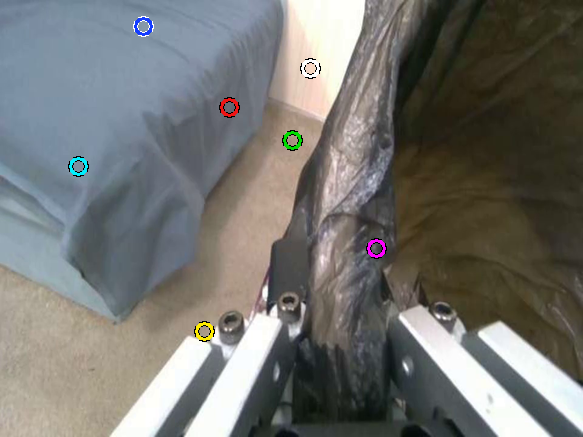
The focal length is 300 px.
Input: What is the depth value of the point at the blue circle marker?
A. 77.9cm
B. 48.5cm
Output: B.
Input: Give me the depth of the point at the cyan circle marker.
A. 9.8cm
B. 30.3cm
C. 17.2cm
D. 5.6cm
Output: B.
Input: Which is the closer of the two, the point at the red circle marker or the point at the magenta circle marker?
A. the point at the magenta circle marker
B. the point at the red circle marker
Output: A.
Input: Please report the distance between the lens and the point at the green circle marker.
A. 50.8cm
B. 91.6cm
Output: B.
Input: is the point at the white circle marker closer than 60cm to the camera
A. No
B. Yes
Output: A.
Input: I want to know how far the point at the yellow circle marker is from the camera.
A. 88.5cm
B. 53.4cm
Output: B.
